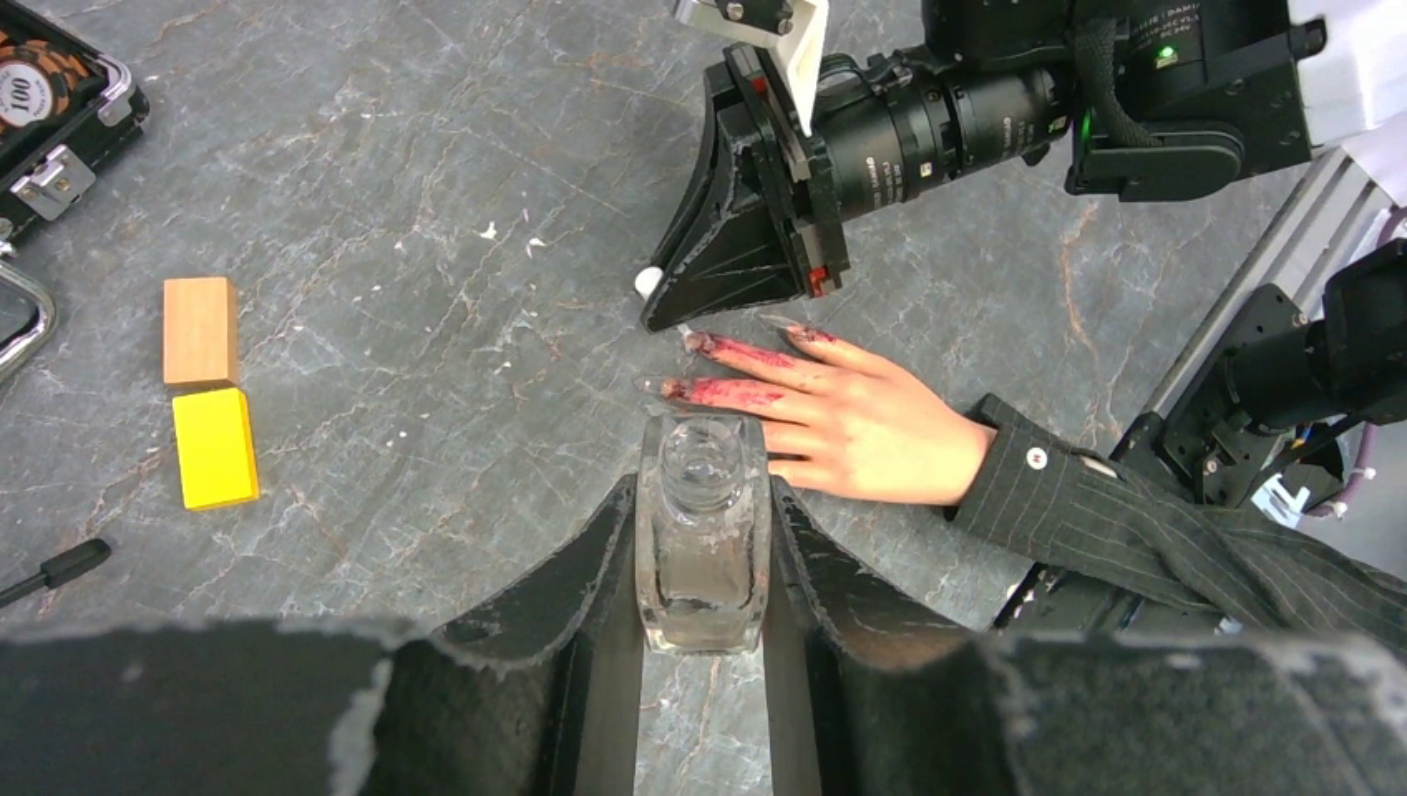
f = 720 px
So how far away from us is the wooden block seen at (x=203, y=315) in this picture, in mm? Roughly is fine.
=> It's 322 millimetres away.
Could you tell me how long the yellow block seen at (x=213, y=413) is in the real world, in mm? Roughly is fine.
=> Estimated 51 millimetres.
How long is the wooden block seen at (x=203, y=315), measured along its longest visible side, in mm? Roughly is fine.
=> I'd put the wooden block seen at (x=203, y=315) at 51 millimetres.
